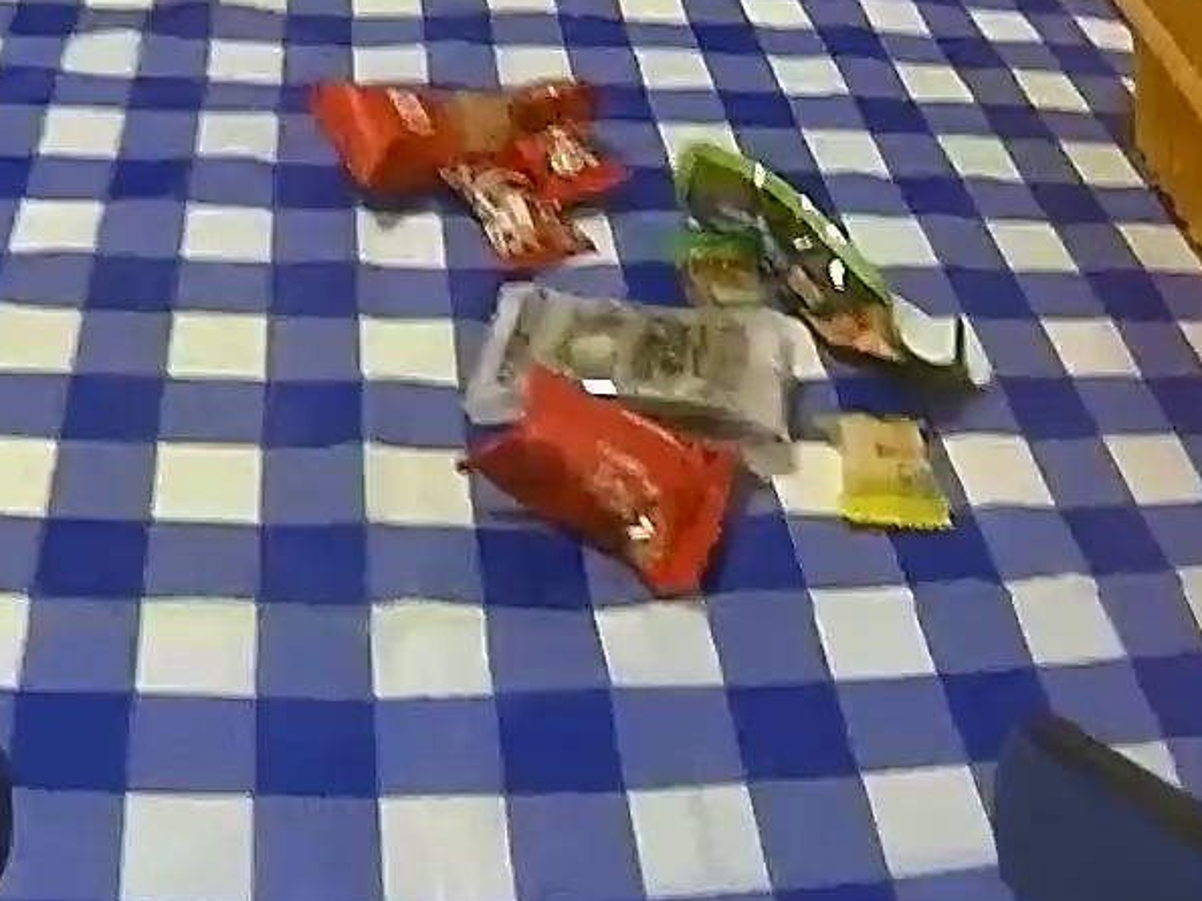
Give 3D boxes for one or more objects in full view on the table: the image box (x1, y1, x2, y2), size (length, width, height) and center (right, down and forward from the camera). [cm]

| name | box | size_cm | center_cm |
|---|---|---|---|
| red candy packet | [469, 368, 739, 596] | [6.0, 3.8, 2.5] | [0.3, 0.6, 37.7] |

